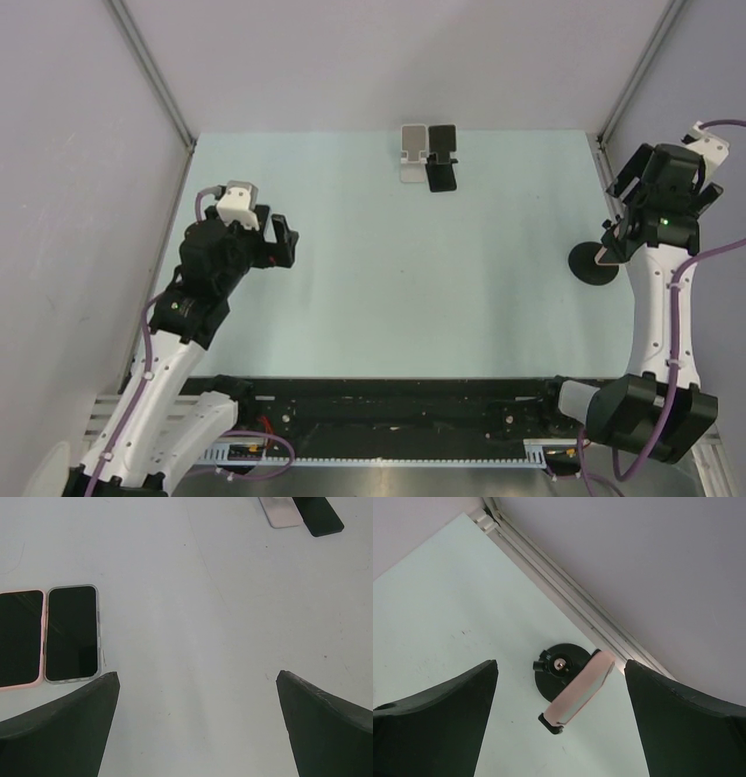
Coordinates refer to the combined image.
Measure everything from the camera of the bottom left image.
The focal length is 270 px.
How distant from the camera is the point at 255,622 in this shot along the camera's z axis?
0.43 meters

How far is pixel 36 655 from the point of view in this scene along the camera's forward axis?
38.6 centimetres

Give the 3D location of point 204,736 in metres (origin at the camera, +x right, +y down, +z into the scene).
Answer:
(0.024, 0.133, 0.363)

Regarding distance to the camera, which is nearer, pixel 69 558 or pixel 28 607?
pixel 28 607

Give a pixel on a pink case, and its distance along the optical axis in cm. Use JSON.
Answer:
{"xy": [14, 638], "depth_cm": 39.4}

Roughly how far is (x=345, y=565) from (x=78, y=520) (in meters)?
0.49

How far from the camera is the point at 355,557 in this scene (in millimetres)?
500

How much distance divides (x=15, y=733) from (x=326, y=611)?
0.48 metres

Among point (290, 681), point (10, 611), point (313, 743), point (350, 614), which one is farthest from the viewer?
point (350, 614)

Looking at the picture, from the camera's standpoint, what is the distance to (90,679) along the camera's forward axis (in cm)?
38.2

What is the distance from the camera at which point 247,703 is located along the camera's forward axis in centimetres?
38.3

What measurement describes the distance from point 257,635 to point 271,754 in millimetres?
173

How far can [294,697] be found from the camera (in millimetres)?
120

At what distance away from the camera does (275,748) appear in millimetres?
361

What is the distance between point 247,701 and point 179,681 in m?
0.10

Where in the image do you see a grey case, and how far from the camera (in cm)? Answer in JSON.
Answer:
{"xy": [72, 632], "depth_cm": 40.3}

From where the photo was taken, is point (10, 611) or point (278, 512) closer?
point (10, 611)

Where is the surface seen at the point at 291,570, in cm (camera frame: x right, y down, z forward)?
(18.8, -11.8, 47.9)

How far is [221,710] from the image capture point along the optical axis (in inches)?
14.87
